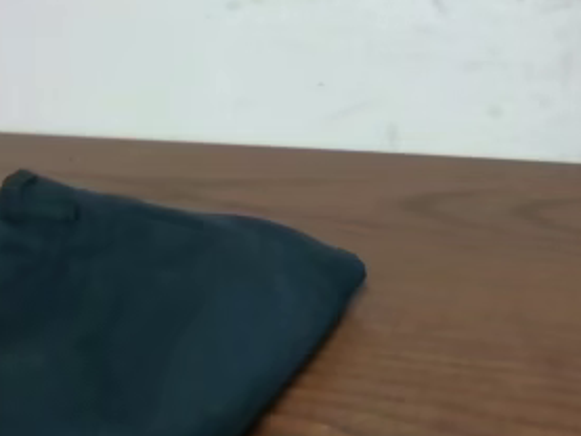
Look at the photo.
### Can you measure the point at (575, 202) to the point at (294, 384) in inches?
11.6 inches

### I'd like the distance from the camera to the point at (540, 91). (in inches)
22.3 inches

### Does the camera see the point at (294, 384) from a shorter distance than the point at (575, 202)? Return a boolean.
True

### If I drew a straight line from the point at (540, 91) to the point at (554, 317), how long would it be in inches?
9.9 inches

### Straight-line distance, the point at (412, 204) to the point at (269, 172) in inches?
5.3 inches

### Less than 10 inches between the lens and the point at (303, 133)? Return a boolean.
False

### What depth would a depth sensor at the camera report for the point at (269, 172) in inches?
23.6 inches

